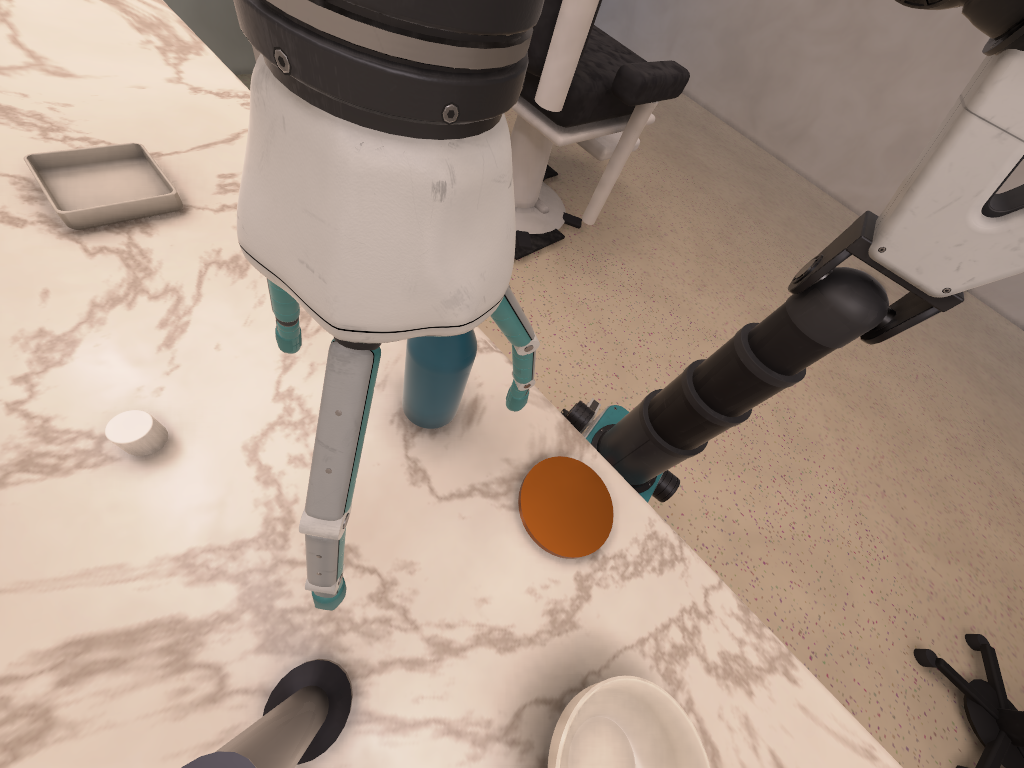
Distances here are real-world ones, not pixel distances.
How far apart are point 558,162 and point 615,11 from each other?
316.5cm

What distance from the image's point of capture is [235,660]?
257 millimetres

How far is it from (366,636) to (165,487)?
193 mm

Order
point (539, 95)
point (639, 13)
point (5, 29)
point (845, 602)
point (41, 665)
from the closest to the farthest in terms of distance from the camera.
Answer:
1. point (41, 665)
2. point (5, 29)
3. point (539, 95)
4. point (845, 602)
5. point (639, 13)

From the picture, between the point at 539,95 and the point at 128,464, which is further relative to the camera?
the point at 539,95

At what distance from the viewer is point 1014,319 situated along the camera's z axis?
3307mm

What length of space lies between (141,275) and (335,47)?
466 mm

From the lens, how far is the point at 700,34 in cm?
382.5

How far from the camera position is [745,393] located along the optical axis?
645 millimetres

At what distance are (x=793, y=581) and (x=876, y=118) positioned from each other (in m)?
4.115

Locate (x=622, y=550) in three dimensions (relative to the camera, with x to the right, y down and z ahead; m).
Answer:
(0.106, 0.160, 0.369)

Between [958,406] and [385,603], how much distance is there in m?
3.554

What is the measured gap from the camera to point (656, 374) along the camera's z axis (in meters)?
1.807

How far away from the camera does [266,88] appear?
8.0 centimetres

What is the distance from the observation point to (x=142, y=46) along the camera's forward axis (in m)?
0.570

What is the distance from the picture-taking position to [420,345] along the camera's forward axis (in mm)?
283

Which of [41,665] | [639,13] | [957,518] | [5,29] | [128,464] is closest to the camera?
[41,665]

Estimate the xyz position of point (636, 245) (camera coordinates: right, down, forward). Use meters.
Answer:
(0.760, -0.845, 2.338)

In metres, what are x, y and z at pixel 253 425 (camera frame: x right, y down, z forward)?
(-0.227, 0.036, 0.337)

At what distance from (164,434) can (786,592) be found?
1836 millimetres

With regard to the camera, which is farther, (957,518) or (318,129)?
(957,518)

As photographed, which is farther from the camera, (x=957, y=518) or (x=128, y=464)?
(x=957, y=518)

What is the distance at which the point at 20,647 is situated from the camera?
23.4 cm
